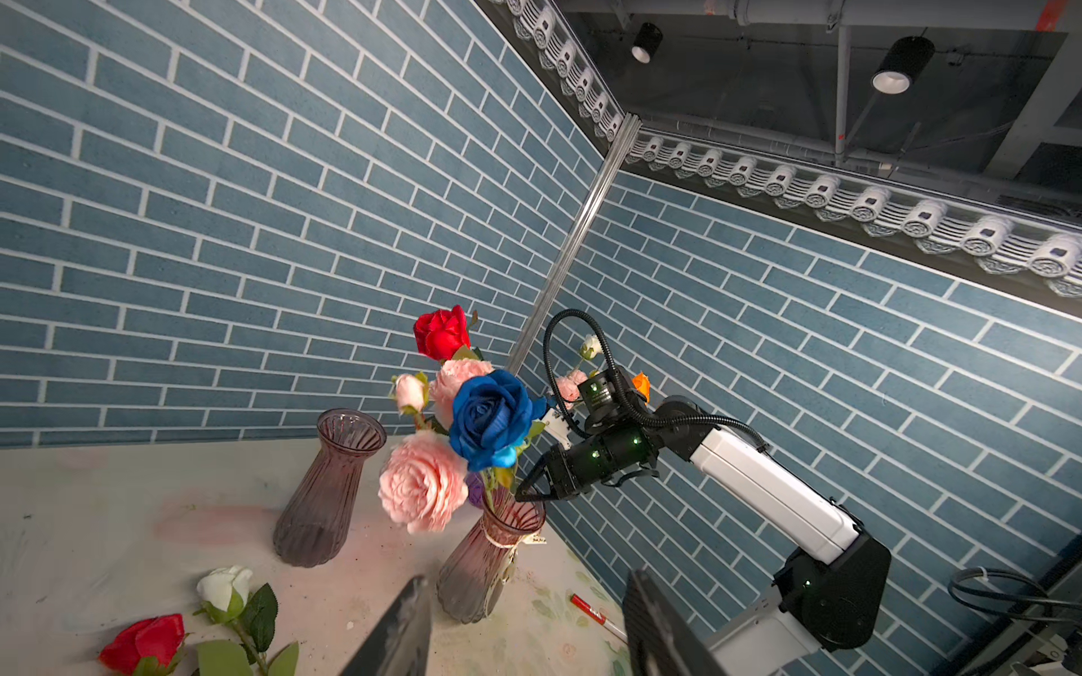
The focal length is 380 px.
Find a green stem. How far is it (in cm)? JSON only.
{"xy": [234, 625], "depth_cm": 45.4}
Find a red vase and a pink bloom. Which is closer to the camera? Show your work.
Red vase: pixel (313, 522), depth ≈ 54.8 cm
Pink bloom: pixel (422, 480), depth ≈ 29.9 cm
Depths: 29.9 < 54.8
Closer: pink bloom
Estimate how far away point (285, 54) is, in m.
0.518
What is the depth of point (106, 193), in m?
0.476
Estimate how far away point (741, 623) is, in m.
0.479
